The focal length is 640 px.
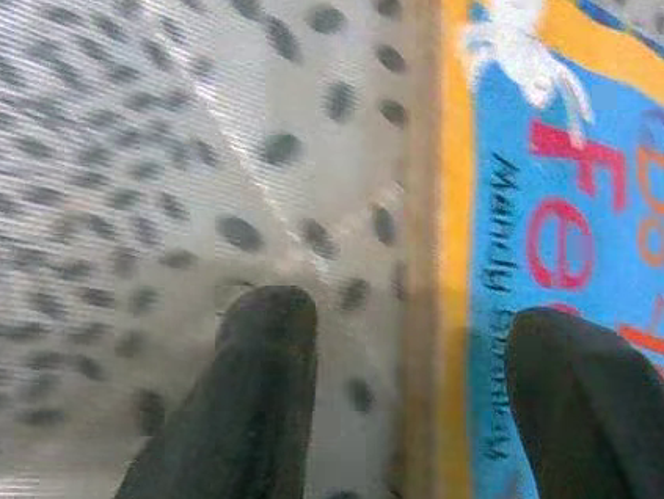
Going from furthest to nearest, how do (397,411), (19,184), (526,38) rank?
(526,38)
(397,411)
(19,184)

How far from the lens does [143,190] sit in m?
0.101

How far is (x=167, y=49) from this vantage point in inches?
4.12

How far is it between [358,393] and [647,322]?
80 mm

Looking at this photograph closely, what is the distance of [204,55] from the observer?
4.24 inches

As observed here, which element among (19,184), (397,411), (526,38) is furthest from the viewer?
(526,38)

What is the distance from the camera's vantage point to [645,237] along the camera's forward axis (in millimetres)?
150

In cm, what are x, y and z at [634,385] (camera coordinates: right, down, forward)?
(3.4, 1.5, 6.9)

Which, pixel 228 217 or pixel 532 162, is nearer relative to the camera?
pixel 228 217

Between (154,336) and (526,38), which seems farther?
(526,38)

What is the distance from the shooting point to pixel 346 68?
0.119 meters

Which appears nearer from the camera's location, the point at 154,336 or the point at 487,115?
the point at 154,336

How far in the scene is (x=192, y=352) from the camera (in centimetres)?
10.1

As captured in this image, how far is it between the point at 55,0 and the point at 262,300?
54 mm

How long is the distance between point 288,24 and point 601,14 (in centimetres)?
8.3

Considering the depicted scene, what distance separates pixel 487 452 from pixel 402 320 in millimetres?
29

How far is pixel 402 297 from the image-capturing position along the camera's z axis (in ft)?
0.384

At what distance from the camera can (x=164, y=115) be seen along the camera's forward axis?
0.103 meters

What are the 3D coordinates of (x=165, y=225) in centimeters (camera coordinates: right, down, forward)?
(-2.6, -0.4, 10.2)

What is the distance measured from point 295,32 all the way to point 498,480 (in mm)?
91

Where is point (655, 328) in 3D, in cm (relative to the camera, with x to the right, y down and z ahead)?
(7.9, 1.9, 14.8)

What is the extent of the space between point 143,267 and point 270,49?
0.044 meters

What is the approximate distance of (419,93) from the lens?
0.123 metres
